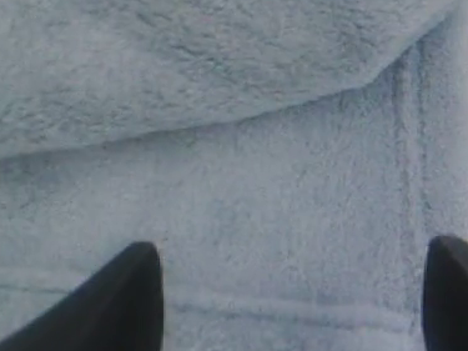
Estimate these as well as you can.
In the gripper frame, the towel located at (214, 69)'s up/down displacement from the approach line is 1.5 inches up.
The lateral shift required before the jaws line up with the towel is 0.8 inches to the left.
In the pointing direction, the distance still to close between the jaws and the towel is 1.8 inches.
